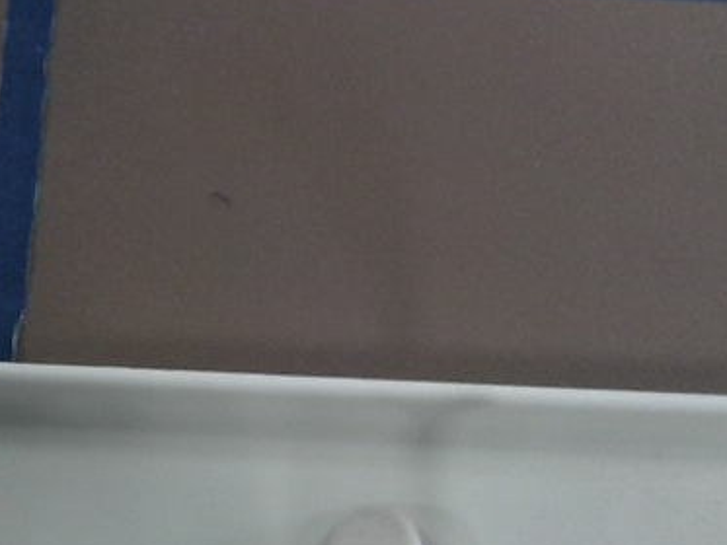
Q1. Could you estimate how far the point at 306,475 is from the camera? No need to be exact.
A1. Roughly 165 mm from the viewpoint.

Q2. How far from the camera would you say the point at 657,477 is? No need to be exact.
A2. It's 168 mm away.

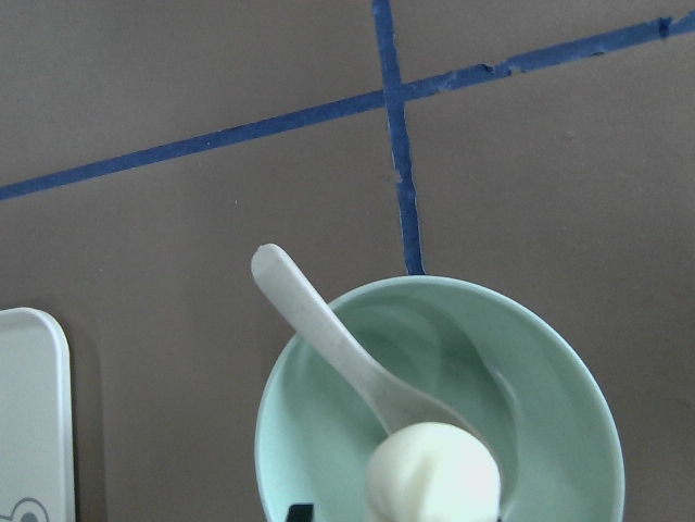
Q3. Could you estimate how far the point at 99,51 is from the camera? No need to be exact.
A3. Roughly 337 mm from the viewpoint.

Q4. How far from the camera would you say the point at 106,418 is? No need to be exact.
A4. It's 303 mm away.

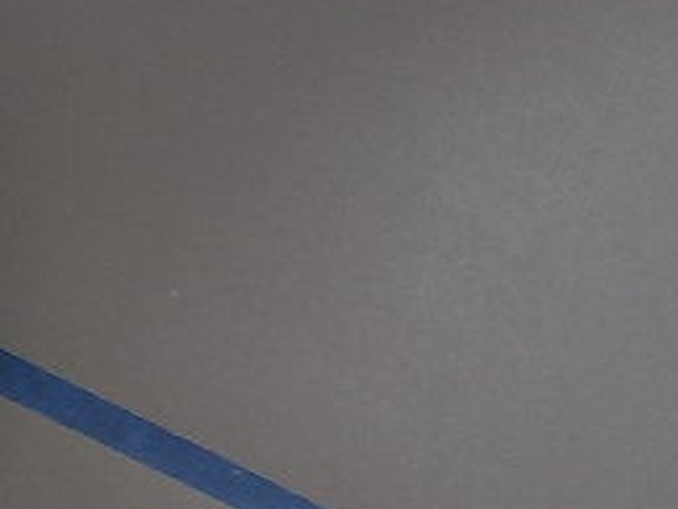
Q5. Could you estimate how far the point at 559,387 is from the camera? No need to be exact.
A5. Roughly 332 mm from the viewpoint.

Q6. How far from the camera would you say the point at 442,332 is? No need to be exact.
A6. It's 322 mm away.

